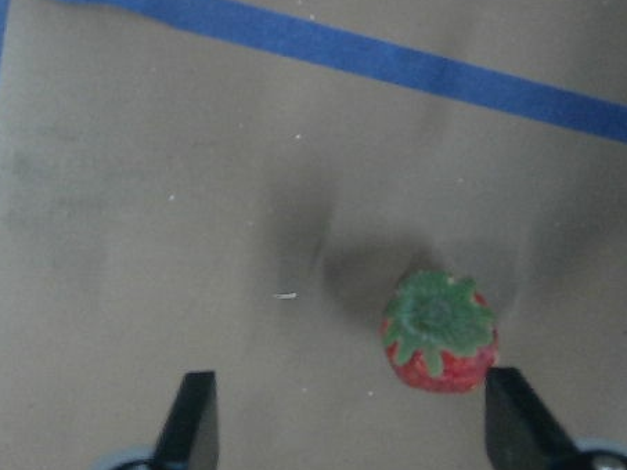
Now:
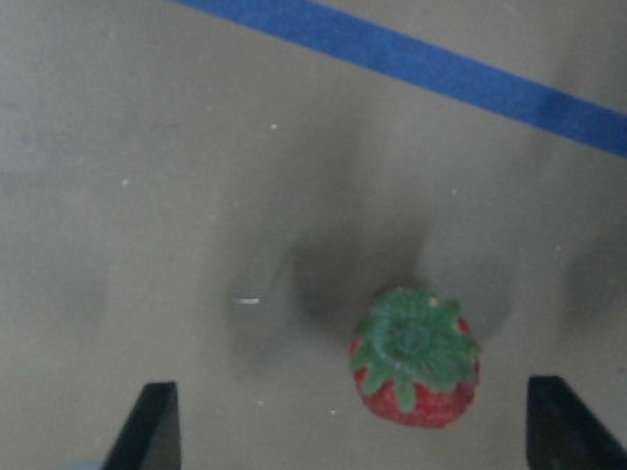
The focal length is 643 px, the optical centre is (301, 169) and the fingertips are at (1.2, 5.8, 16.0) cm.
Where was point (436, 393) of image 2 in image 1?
[461, 358]
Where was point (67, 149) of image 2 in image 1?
[120, 173]
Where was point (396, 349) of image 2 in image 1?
[422, 322]
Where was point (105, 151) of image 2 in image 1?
[153, 171]
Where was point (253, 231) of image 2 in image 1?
[287, 232]
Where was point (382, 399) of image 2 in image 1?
[413, 368]
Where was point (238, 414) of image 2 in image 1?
[285, 402]
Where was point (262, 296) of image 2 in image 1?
[298, 290]
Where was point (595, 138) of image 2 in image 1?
[579, 123]
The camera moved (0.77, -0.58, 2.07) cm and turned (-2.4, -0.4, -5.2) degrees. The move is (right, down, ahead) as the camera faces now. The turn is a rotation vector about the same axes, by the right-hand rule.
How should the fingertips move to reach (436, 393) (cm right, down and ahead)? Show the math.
Match in image 1: (461, 358)
Lens distortion: small
Without the rotation = (461, 358) rotated by (2.4, 0.4, 5.2) degrees = (447, 343)
Shift in y = 343 - 393 = -50 px
Pixels from centre = 343 - 169 = 174 px
Depth = (focal length * move down - pixels from centre * move ahead) / shift = (643 * (-0.58) - 174 * 2.07) / (-50) = (-372.94 - 360.18) / (-50) = -733.12 / (-50) = 14.7 cm
Right of the camera = (x - centre x) * depth / focal length = (436 - 301) * 14.7 / 643 = 3.1 cm
Down from the camera = (y - centre y) * depth / focal length = (393 - 169) * 14.7 / 643 = 5.1 cm
From the fingertips = (right, down, depth) - fingertips = (3.1, 5.1, 14.7) - (1.2, 5.8, 16.0) = (1.9, -0.7, -1.3) cm
Would closing now pinch that exact spot? yes
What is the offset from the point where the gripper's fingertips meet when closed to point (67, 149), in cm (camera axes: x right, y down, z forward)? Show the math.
Match in image 1: (120, 173)
Lens distortion: small
Without the rotation = (120, 173) rotated by (2.4, 0.4, 5.2) degrees = (126, 130)
Shift in x = 126 - 67 = 59 px
Pixels from centre = 126 - 301 = -175 px
Depth = (focal length * move right - pixels from centre * move ahead) / shift = (643 * 0.77 - (-175) * 2.07) / 59 = (495.11 - (-362.25)) / 59 = 857.36 / 59 = 14.5 cm
Right of the camera = (x - centre x) * depth / focal length = (67 - 301) * 14.5 / 643 = -5.3 cm
Down from the camera = (y - centre y) * depth / focal length = (149 - 169) * 14.5 / 643 = -0.5 cm
From the fingertips = (right, down, depth) - fingertips = (-5.3, -0.5, 14.5) - (1.2, 5.8, 16.0) = (-6.5, -6.3, -1.5) cm
Would closing now pinch that exact spot? no
